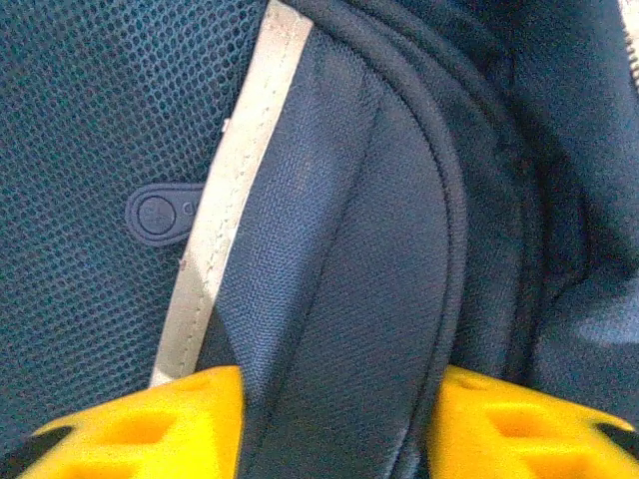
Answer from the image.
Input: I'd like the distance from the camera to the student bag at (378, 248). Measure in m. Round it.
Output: ~0.08 m.
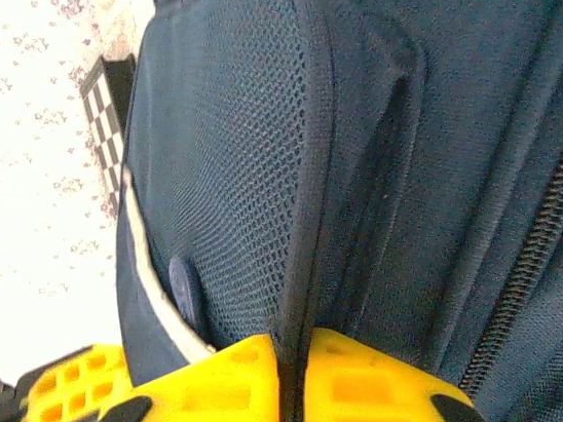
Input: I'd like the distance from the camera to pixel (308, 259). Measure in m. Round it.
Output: ~0.08 m.
